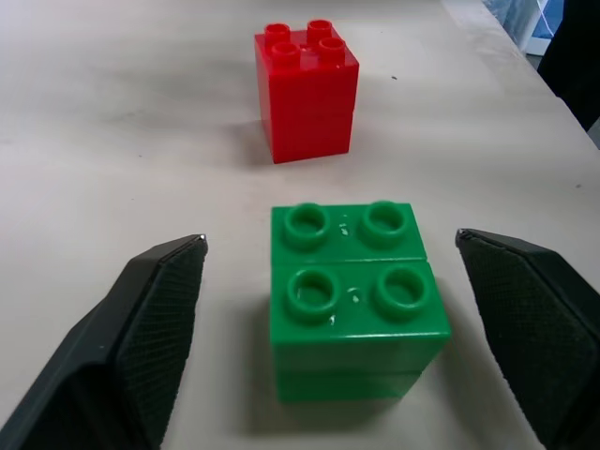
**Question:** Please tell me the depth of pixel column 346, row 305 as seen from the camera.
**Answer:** Its depth is about 2.7in.

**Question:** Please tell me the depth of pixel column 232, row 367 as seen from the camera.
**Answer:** Its depth is about 3.6in.

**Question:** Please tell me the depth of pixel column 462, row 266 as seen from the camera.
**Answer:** Its depth is about 4.4in.

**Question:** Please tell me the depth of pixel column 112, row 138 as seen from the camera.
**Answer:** Its depth is about 5.9in.

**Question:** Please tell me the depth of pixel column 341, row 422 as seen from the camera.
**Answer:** Its depth is about 3.3in.

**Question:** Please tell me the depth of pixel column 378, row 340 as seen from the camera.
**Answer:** Its depth is about 2.6in.

